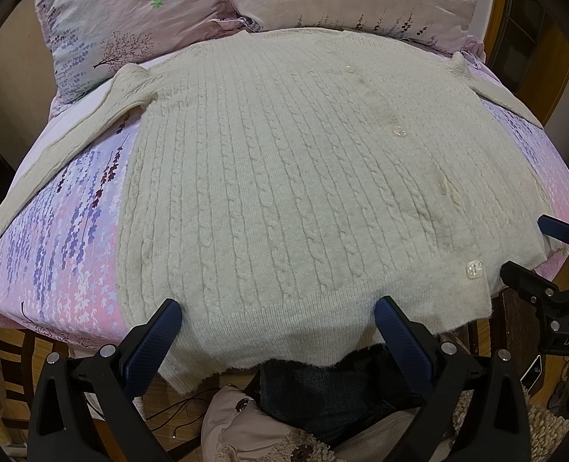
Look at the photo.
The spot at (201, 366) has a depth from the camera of 107 millimetres.
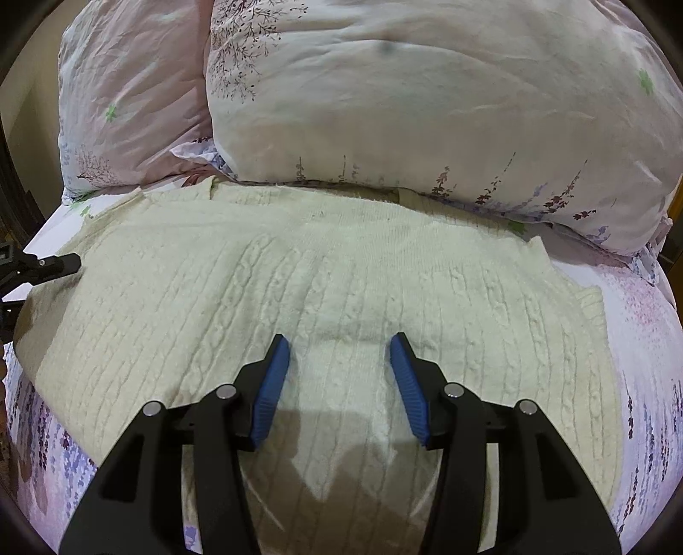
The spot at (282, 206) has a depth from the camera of 197 millimetres.
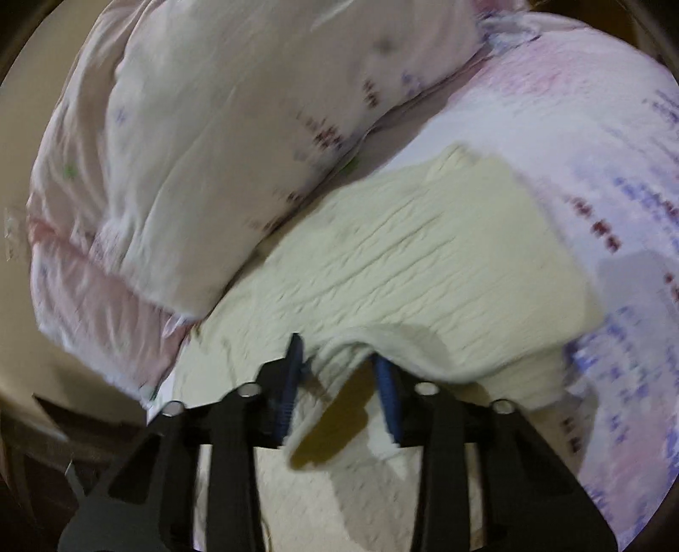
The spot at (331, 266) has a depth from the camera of 177 millimetres.
